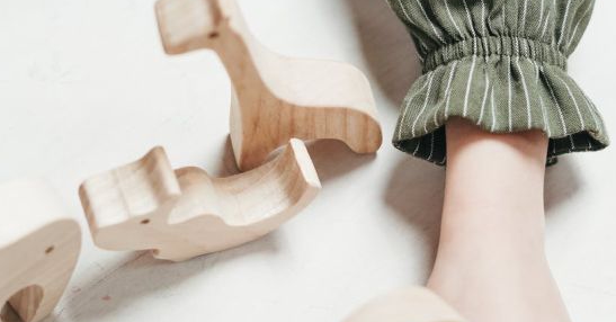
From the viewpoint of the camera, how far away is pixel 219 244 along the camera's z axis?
43cm

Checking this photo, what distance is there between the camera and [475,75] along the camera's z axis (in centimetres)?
45

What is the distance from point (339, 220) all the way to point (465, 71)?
101mm

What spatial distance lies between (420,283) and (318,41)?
0.16 metres

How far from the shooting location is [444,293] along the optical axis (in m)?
0.42

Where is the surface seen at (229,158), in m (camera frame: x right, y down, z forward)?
(-0.04, 0.00, 0.47)

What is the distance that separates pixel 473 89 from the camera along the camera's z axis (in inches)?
17.5

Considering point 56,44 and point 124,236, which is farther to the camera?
point 56,44

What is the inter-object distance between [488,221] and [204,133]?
0.52 ft

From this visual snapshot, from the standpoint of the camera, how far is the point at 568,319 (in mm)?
422

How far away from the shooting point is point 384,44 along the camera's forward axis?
516 mm

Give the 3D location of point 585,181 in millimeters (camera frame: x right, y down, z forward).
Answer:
(150, 11, 482)

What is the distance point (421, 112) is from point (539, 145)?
6cm

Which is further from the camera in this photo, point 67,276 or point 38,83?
point 38,83

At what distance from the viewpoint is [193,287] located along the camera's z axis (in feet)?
1.41

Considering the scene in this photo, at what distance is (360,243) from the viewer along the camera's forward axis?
17.7 inches

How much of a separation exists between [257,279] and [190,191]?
0.06 meters

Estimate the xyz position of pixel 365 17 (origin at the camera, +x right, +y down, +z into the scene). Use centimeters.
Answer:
(3, -9, 52)

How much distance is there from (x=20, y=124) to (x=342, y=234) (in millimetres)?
184

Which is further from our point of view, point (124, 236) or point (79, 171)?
point (79, 171)

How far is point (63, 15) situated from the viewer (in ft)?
1.64
